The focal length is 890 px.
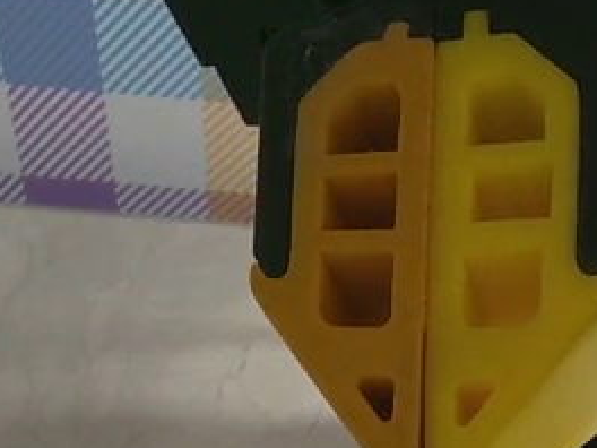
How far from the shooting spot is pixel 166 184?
0.859 m

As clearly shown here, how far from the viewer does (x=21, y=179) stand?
882 millimetres

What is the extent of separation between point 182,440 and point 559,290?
18.65 inches

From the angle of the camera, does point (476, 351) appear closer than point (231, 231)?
Yes

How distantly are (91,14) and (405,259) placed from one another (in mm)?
724

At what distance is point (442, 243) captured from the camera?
0.113m

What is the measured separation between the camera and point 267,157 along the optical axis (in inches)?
4.99

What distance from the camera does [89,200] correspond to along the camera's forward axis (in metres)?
0.881

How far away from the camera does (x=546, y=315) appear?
0.105 meters

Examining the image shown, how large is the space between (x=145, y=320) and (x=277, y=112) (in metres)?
0.545

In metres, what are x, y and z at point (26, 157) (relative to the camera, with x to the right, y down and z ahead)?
(-0.251, -0.060, 0.869)

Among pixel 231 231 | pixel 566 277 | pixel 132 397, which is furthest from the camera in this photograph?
pixel 231 231

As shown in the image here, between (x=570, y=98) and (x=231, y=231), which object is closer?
(x=570, y=98)

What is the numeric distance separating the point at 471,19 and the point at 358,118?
2.0cm

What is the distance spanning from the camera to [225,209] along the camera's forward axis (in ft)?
2.833

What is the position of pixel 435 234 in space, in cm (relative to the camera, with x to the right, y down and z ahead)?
(1.8, 0.1, 11.4)

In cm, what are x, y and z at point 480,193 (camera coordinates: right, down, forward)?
(2.4, -0.4, 11.5)

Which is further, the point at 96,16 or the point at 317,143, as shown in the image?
the point at 96,16

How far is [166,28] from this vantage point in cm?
78.6

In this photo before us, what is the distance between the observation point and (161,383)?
59.8 centimetres

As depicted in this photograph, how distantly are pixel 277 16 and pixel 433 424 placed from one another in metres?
0.078

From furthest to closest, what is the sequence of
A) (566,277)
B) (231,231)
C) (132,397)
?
(231,231), (132,397), (566,277)
